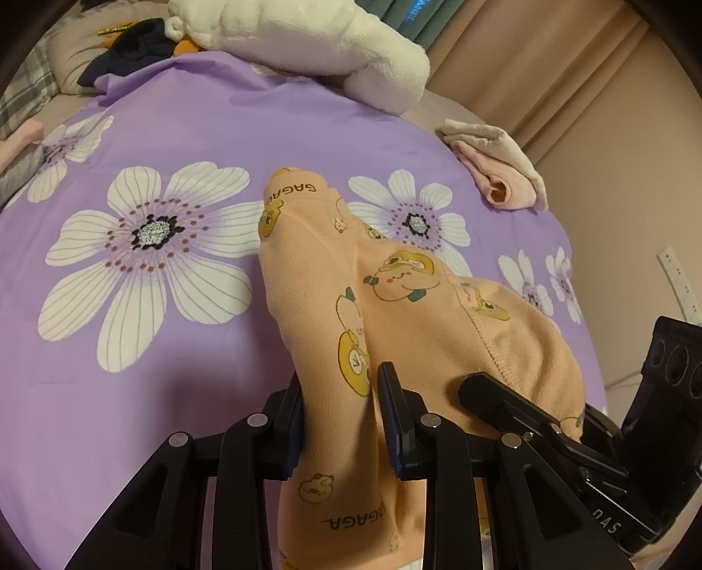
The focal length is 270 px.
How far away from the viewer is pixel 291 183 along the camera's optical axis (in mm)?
133

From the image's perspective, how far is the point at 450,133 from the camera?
0.545 m

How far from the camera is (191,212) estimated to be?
0.747 ft

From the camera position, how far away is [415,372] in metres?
0.123

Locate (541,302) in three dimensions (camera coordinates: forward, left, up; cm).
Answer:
(46.4, -40.1, -0.4)

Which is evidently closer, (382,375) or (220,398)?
(382,375)

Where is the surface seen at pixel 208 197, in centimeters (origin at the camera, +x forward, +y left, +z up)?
(24.6, 15.1, 11.1)

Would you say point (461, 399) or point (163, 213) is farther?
point (163, 213)

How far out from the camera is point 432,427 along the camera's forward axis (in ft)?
0.242

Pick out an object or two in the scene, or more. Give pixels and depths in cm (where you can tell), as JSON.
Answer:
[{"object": "purple flowered sheet", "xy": [175, 113], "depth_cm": 25.5}, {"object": "small peach garment", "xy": [394, 307], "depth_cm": 13.9}, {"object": "dark garment", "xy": [132, 48]}]

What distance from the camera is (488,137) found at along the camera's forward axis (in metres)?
0.450

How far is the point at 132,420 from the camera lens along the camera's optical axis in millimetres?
126

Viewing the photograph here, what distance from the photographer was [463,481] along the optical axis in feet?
0.170

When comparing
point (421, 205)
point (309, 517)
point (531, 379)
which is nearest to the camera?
point (309, 517)

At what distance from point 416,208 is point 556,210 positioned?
1.205 metres

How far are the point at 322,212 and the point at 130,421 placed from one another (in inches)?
7.28

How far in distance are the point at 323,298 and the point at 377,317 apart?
4.2cm

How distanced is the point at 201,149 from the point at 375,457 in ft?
1.234
